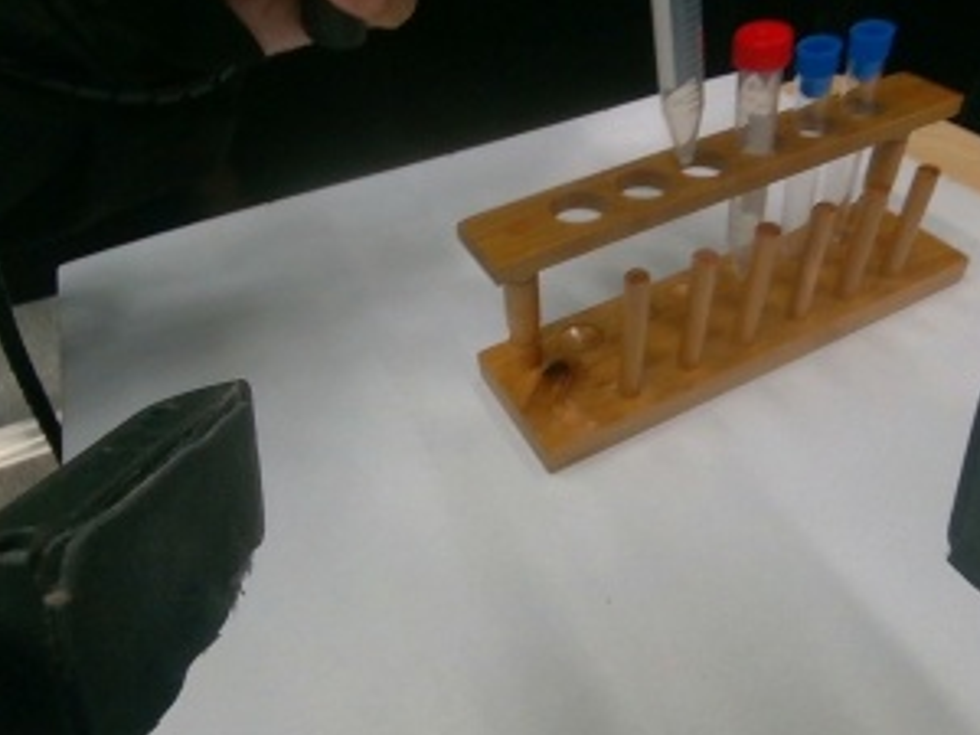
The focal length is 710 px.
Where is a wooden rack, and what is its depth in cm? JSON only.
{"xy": [592, 377], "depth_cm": 30.6}
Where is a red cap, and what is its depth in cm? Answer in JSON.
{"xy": [766, 34], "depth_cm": 26.5}
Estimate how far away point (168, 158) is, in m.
0.301
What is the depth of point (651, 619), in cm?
24.1
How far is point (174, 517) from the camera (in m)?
0.069
